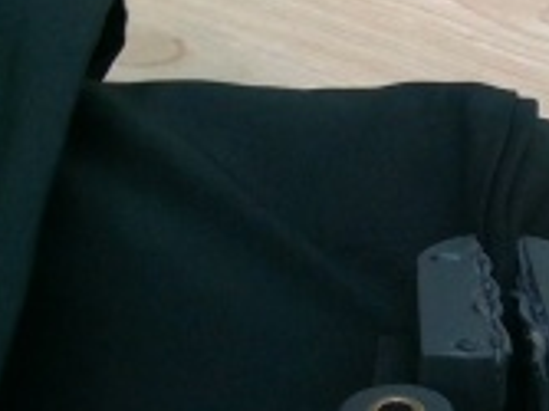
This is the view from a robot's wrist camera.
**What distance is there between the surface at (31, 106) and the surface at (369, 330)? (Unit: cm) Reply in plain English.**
The surface at (31, 106) and the surface at (369, 330) are 8.3 centimetres apart.

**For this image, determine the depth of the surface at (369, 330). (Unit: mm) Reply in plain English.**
The z-distance from the camera to the surface at (369, 330) is 128 millimetres.

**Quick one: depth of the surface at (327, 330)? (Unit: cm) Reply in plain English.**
From where the picture was taken, the surface at (327, 330) is about 13.1 centimetres away.

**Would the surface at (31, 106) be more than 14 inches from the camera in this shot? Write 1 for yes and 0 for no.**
0

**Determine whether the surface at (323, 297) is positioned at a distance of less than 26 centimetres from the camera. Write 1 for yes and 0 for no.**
1

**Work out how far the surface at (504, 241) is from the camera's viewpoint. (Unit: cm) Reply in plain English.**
In this image, the depth of the surface at (504, 241) is roughly 12.6 centimetres.

